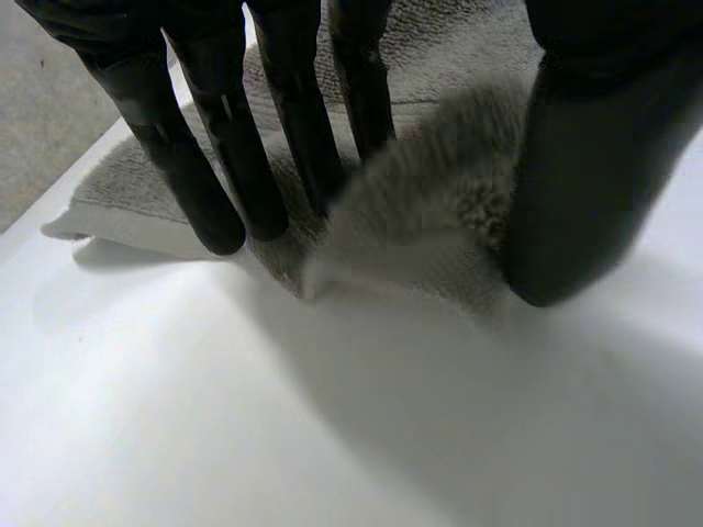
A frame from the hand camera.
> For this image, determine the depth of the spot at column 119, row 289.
9.6in.
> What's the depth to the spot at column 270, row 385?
6.0in.
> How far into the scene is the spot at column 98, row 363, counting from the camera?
8.1in.
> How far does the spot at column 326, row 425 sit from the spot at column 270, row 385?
1.1in.
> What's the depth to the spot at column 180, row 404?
6.5in.
